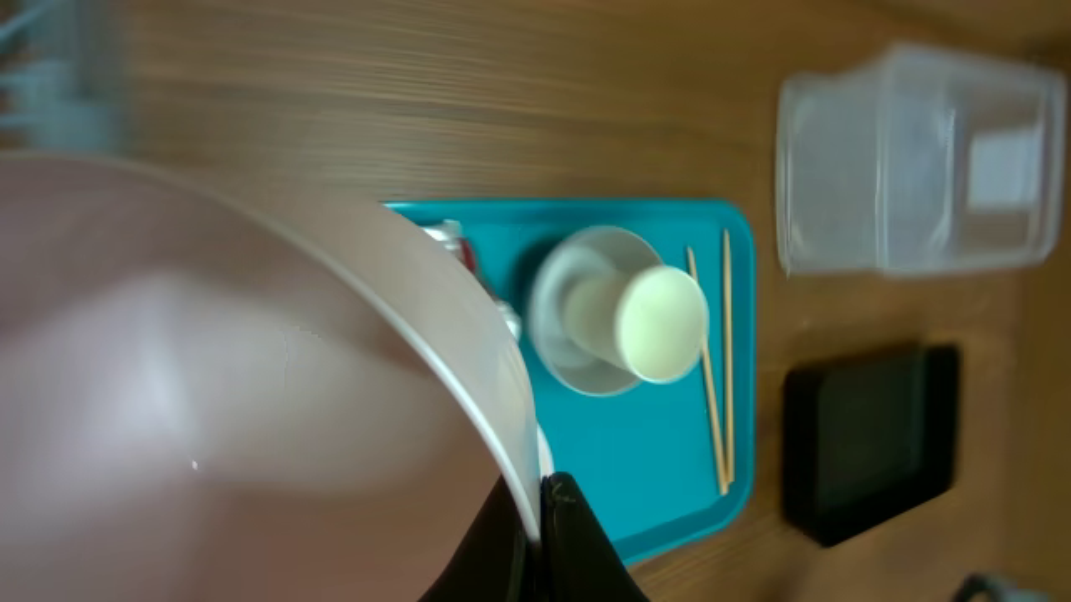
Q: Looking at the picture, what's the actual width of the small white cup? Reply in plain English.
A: roughly 6.4 centimeters
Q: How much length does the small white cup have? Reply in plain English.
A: I'd guess 10.0 centimeters.
